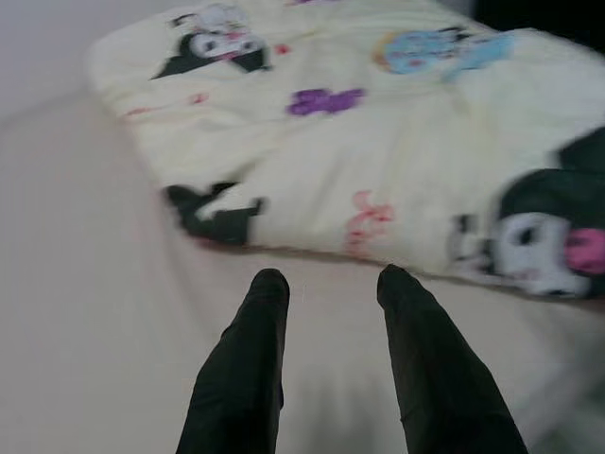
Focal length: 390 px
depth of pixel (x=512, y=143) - 36 cm.
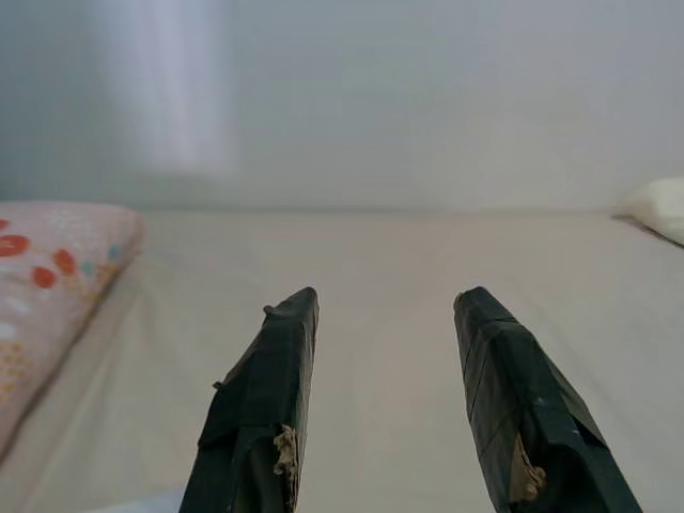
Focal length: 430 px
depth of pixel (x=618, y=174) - 87 cm.
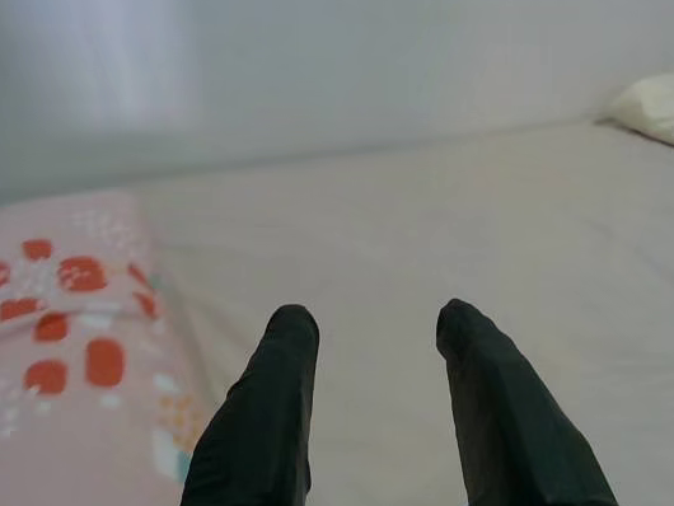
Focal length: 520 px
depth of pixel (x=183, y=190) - 76 cm.
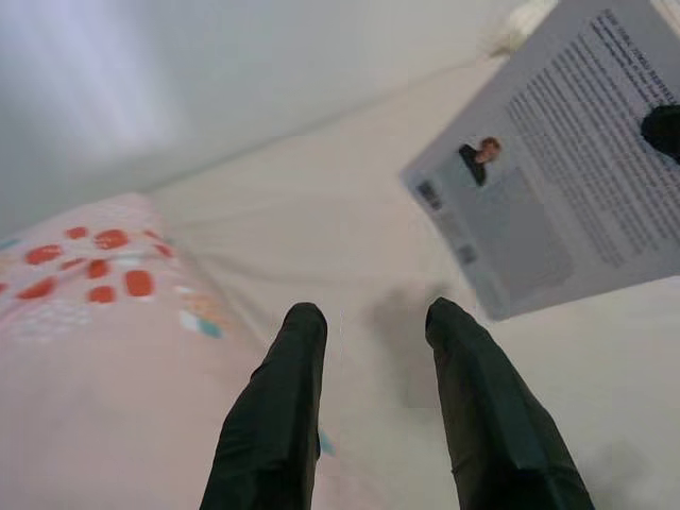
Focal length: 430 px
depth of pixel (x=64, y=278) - 38 cm.
